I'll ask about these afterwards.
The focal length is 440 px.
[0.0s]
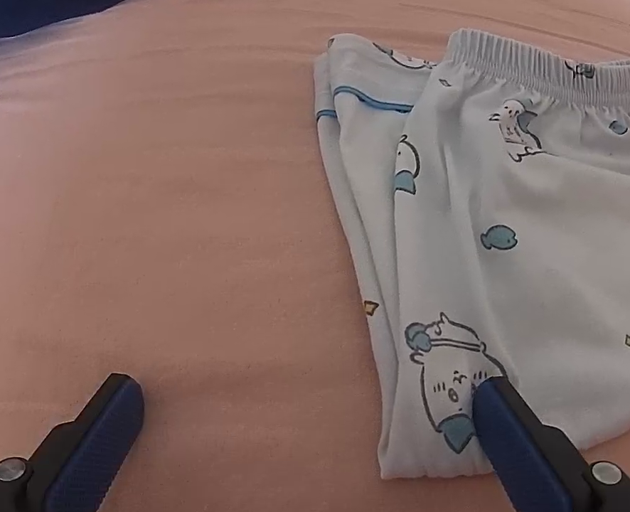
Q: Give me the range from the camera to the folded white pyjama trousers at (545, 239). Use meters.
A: 0.126 m
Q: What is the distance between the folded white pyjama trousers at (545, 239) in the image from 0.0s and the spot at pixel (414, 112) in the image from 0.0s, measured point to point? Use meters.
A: 0.067 m
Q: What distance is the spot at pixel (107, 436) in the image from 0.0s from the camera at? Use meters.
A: 0.085 m
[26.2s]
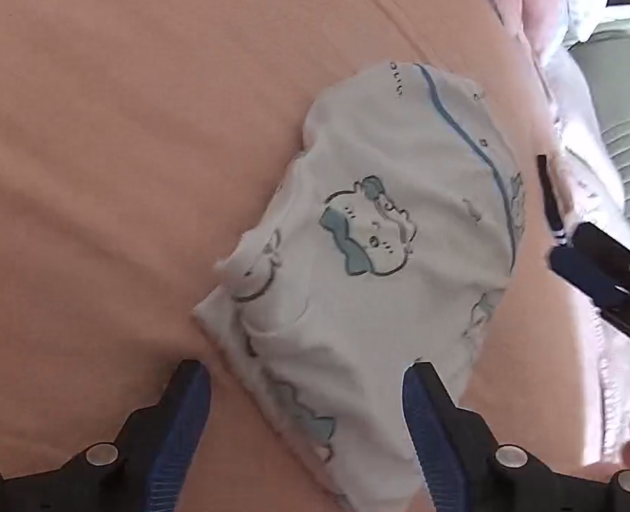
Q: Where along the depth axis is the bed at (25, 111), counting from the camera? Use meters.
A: 0.099 m
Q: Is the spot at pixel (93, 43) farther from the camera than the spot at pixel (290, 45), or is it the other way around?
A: the spot at pixel (290, 45)
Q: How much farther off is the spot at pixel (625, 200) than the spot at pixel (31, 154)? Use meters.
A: 0.897 m
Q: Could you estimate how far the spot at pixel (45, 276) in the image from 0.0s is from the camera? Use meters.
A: 0.130 m
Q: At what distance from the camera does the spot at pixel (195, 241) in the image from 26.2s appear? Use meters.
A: 0.134 m
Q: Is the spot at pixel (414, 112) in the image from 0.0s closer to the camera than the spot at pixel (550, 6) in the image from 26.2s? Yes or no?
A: yes
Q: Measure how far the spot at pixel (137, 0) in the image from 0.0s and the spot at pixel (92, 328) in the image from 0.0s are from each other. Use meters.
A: 0.227 m
